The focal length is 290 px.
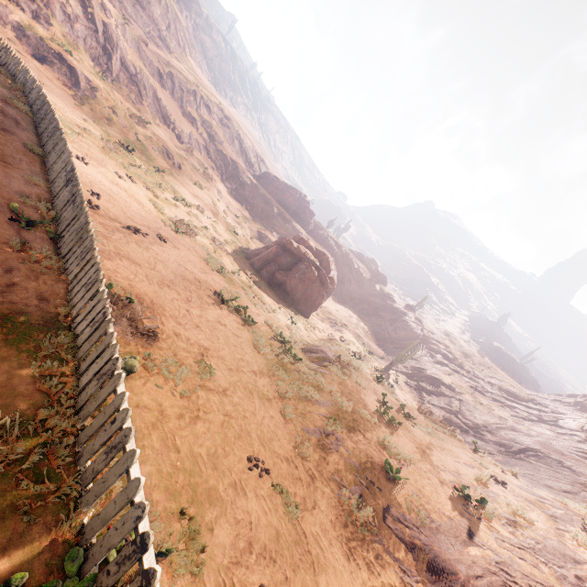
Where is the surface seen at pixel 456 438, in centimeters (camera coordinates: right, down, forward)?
(808, 721, 1456)

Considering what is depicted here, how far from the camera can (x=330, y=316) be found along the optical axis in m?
37.5

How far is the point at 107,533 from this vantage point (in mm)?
2664

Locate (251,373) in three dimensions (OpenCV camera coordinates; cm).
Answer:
(-120, 230, 842)

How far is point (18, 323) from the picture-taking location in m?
4.09

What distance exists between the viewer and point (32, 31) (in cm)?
2045

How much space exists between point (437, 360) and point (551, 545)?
3876 cm

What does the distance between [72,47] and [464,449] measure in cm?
3865

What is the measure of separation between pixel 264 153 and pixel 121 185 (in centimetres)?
6262

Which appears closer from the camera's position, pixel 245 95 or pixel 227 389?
pixel 227 389

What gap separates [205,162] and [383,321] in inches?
1474

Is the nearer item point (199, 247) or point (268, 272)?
point (199, 247)

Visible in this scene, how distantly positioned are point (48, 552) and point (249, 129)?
265 feet

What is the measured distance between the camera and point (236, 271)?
55.5ft

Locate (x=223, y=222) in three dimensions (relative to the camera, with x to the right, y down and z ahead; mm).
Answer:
(-6985, -7076, 29219)

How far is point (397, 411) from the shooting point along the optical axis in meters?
13.7

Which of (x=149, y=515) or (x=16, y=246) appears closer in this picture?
(x=149, y=515)

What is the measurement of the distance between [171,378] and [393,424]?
339 inches

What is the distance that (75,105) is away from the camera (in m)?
19.0

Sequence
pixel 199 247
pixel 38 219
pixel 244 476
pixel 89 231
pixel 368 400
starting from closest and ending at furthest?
pixel 244 476, pixel 89 231, pixel 38 219, pixel 368 400, pixel 199 247

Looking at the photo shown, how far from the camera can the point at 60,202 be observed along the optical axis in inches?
290

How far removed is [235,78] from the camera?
242 ft

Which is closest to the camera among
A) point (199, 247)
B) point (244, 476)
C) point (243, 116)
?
point (244, 476)
